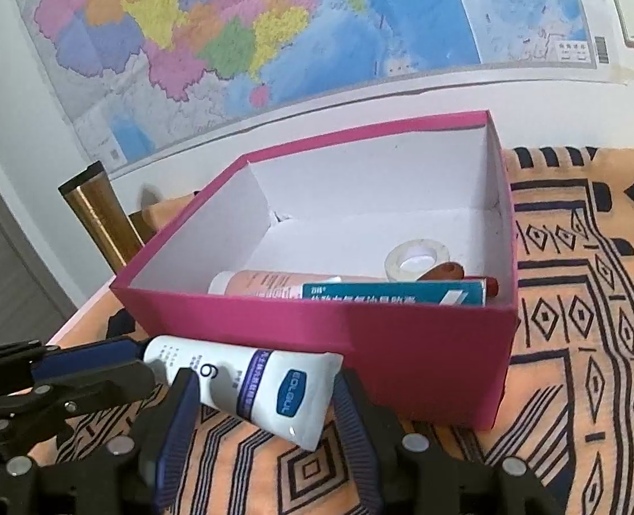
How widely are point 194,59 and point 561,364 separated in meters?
0.527

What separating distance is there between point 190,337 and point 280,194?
241mm

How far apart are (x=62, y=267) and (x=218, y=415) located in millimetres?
1357

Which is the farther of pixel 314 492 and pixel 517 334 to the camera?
pixel 517 334

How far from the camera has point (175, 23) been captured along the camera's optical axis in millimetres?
382

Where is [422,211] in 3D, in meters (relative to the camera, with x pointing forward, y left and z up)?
(0.374, -0.116, 0.052)

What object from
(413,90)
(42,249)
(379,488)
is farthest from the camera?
(42,249)

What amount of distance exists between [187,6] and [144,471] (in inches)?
19.90

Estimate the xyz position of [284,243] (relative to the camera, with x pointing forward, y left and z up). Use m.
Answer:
(0.418, 0.039, 0.017)

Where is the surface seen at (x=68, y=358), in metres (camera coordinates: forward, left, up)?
(0.137, 0.122, -0.049)

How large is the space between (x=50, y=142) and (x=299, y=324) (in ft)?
2.987

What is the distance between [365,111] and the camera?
1.255 ft

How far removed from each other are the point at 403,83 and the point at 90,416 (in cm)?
48.0

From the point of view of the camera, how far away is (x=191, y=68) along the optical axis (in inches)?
16.81

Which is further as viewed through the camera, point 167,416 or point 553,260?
point 553,260

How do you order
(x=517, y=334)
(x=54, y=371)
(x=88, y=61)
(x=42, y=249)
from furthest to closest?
(x=42, y=249) → (x=88, y=61) → (x=517, y=334) → (x=54, y=371)

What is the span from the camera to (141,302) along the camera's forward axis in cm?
24.2

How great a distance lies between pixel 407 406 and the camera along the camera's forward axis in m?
0.188

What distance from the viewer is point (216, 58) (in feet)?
1.322

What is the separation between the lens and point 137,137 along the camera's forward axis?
0.556 metres

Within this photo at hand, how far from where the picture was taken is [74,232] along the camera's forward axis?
94.0 cm

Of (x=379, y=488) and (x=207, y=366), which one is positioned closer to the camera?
(x=379, y=488)

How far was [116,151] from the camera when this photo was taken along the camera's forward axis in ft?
1.989
